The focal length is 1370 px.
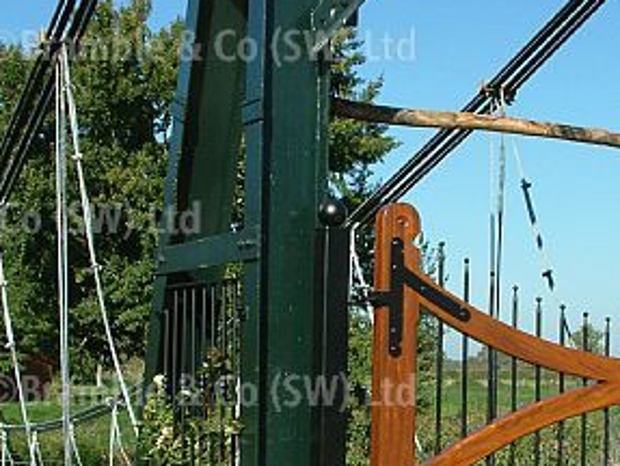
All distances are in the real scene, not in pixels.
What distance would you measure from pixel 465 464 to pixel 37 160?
916 inches

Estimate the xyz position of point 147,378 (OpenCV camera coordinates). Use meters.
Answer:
(-0.68, 0.62, 5.79)

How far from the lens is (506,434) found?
15.4ft

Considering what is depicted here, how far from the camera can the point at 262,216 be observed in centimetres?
460

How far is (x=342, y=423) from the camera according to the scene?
4483 mm

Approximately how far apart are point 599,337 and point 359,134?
59.6ft

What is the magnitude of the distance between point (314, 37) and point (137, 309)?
20.7m

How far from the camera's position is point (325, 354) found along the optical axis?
4.52 meters

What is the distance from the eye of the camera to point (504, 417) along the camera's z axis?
15.6 ft

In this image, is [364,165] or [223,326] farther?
[364,165]

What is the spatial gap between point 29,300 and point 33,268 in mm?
637

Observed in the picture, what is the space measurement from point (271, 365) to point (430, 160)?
2.73 m

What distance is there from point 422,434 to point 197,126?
6.99 m

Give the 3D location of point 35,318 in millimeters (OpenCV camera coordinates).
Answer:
(-5400, 1693, 27294)

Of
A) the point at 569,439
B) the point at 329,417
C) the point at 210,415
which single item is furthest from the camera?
the point at 569,439

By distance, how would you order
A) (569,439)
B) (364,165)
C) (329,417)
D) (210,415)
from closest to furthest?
(329,417) < (210,415) < (569,439) < (364,165)

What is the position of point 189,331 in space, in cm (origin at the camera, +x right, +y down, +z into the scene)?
(-49, 40, 553)

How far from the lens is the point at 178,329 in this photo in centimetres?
561

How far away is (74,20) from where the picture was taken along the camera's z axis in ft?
21.2

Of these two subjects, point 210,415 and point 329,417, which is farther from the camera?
point 210,415

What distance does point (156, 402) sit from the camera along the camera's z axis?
5602 mm

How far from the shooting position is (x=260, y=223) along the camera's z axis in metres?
4.61

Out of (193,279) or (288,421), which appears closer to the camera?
(288,421)
